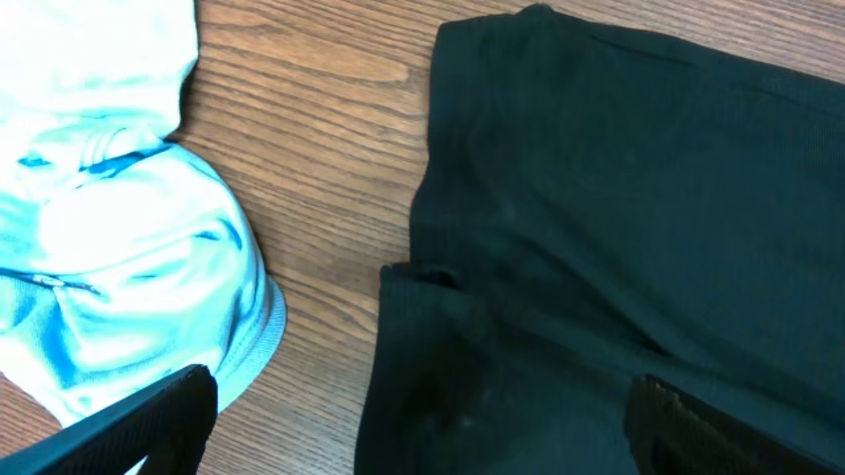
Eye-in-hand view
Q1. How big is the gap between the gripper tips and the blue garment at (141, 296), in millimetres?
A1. About 185 mm.

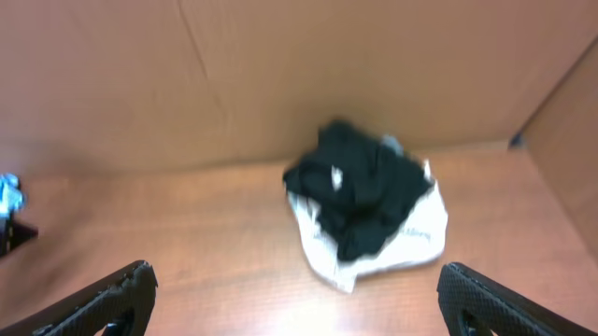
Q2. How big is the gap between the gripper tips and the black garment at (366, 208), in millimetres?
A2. About 422 mm.

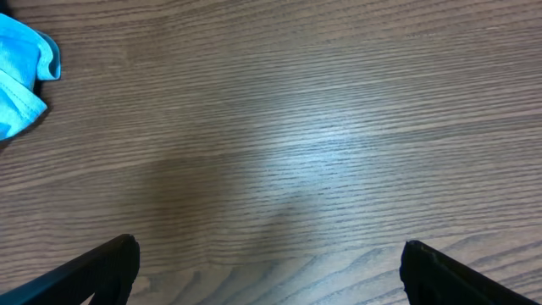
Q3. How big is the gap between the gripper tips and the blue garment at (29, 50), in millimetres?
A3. About 238 mm.

